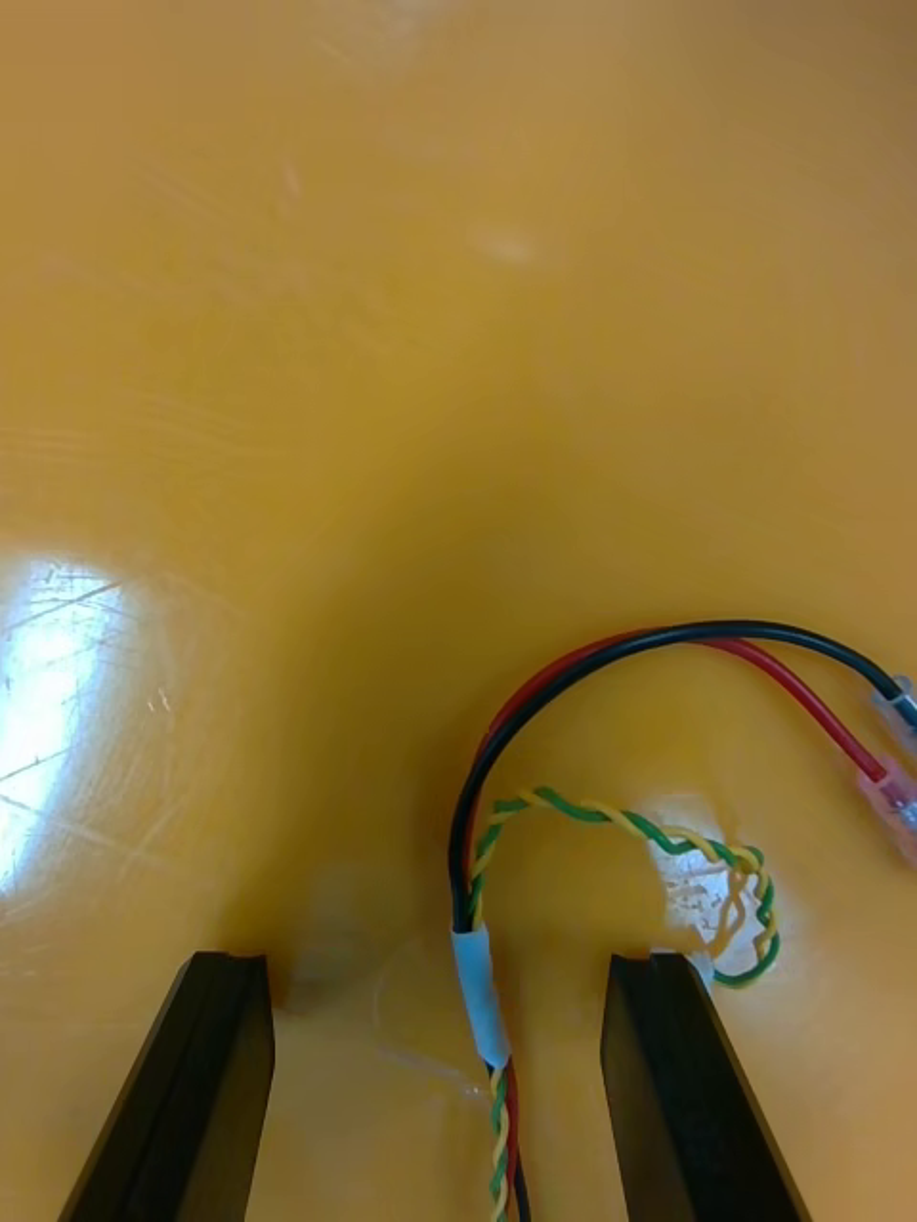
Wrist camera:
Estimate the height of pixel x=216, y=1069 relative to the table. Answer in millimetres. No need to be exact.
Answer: Its height is 21 mm.
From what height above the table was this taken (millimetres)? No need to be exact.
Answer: It's 80 mm up.
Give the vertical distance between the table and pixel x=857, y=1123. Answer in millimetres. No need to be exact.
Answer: It's 0 mm up.
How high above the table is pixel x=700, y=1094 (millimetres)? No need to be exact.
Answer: It's 24 mm up.
